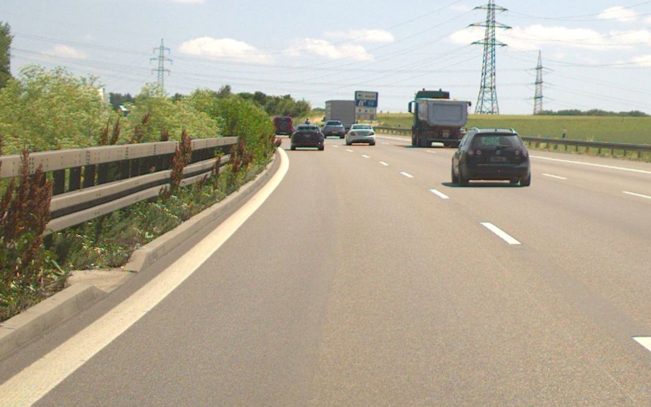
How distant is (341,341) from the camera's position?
15.5 meters

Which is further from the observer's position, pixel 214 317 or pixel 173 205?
pixel 173 205

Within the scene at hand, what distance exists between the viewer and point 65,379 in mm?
13015

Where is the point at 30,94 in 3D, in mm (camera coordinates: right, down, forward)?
(-4146, -1519, 30196)

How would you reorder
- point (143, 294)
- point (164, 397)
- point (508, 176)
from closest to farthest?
point (164, 397)
point (143, 294)
point (508, 176)

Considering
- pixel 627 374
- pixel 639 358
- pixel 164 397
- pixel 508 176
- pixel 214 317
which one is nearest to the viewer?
pixel 164 397

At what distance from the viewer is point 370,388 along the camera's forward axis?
41.3 ft

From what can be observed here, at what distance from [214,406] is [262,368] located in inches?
75.0

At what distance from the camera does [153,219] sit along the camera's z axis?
2676cm

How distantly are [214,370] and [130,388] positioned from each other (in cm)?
109

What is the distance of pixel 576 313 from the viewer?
58.1 feet

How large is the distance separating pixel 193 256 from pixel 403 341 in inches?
388

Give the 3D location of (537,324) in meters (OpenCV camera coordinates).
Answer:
(1.69, 0.96, 16.91)

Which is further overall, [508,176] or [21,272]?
[508,176]

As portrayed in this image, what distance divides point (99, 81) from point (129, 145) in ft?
13.8

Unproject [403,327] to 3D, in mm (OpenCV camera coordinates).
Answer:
(611, 960, 16585)

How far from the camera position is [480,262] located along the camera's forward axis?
24382 mm

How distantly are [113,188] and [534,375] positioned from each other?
12368mm

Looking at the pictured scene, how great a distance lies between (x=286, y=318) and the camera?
17254mm

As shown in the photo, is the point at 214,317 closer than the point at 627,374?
No

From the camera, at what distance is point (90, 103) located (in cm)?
3056

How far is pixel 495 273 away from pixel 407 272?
36.9 inches

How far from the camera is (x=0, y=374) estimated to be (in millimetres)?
13020
